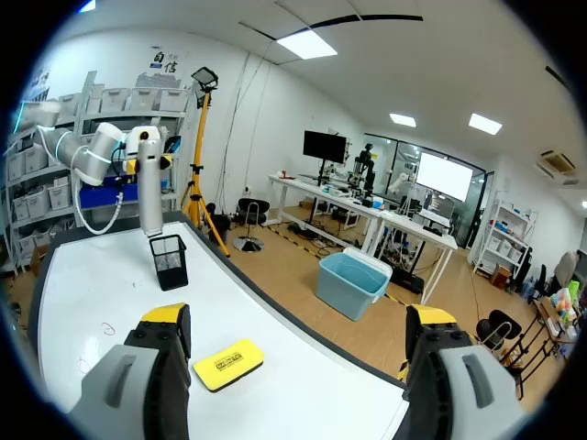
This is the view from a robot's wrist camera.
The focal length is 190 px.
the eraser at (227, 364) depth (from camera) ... 22 centimetres
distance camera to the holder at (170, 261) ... 33 centimetres
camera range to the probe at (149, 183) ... 27 centimetres
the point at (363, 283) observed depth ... 158 centimetres
